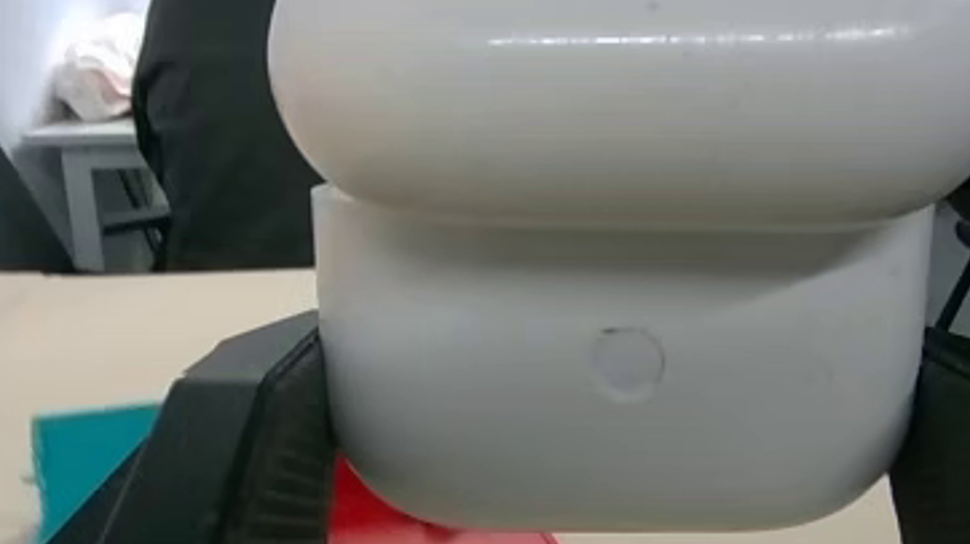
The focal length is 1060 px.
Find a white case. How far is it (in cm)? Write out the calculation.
Location: (641, 223)
Opposite edges: (316, 226), (930, 218)
Apparent size = √((930 − 316)² + (226 − 218)²) = 614 px
Real size ≈ 5.0 cm
Depth = focal length × real size ÷ apparent size = 1060 × 5.0 ÷ 614 = 8.6 cm
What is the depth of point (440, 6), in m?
0.074
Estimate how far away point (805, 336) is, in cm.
8.3
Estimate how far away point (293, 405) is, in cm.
8.2
